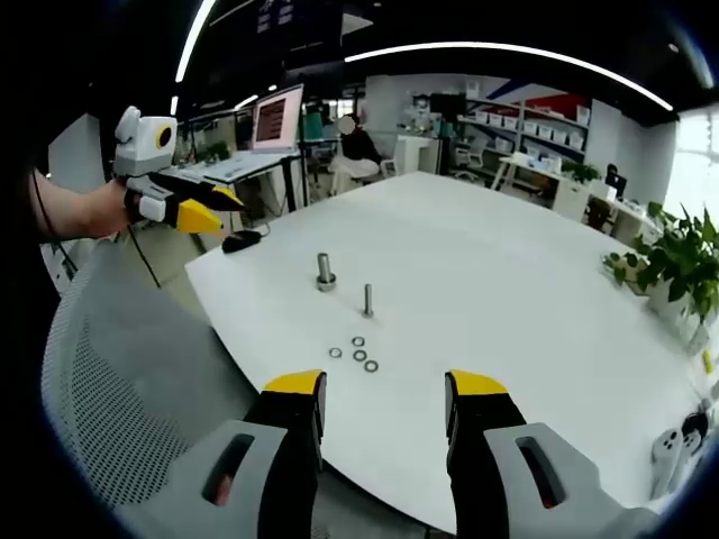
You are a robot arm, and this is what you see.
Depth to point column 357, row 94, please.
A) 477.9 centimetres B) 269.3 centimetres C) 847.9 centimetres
A
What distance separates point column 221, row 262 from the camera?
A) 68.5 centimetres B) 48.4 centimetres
B
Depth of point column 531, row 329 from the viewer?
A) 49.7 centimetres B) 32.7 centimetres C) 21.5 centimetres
B
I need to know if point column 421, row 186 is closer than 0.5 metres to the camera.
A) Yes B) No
B
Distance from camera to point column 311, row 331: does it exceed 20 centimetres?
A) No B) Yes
B
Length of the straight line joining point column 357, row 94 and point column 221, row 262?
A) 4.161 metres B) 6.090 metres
B
